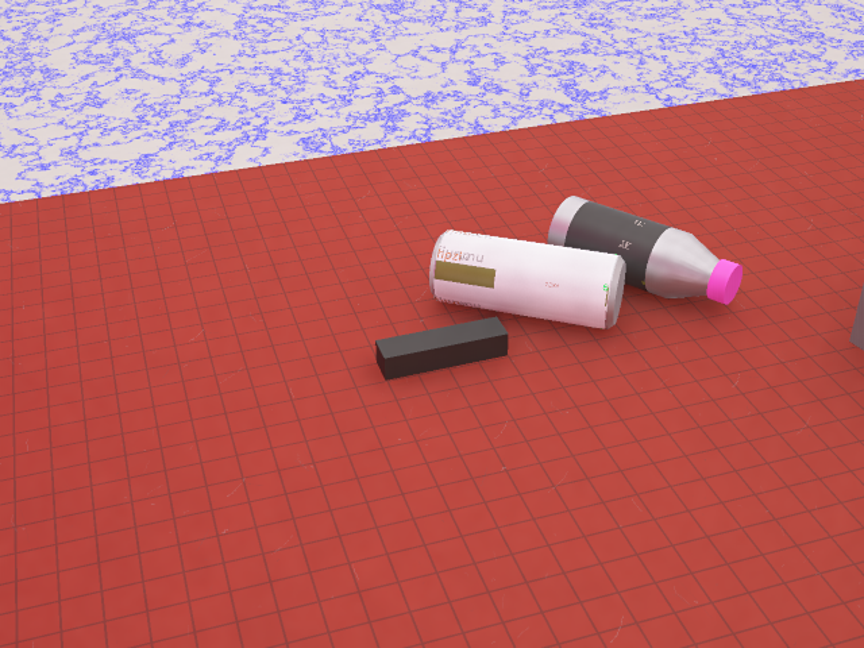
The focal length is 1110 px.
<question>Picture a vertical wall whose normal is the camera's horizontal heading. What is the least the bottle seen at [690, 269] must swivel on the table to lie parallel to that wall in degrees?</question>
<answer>38</answer>
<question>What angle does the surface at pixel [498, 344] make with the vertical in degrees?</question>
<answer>0</answer>
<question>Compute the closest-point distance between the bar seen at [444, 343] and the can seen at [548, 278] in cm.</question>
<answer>1.6</answer>
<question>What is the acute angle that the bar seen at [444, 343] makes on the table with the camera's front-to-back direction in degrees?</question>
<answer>72</answer>
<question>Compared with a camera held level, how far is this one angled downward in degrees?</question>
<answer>34</answer>
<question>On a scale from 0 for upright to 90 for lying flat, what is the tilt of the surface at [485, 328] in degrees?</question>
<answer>90</answer>
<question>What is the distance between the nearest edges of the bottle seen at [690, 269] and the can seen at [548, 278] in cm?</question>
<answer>1.1</answer>
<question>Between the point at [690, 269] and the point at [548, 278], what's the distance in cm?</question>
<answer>10.6</answer>
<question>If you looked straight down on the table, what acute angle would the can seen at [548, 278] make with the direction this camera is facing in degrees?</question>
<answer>72</answer>
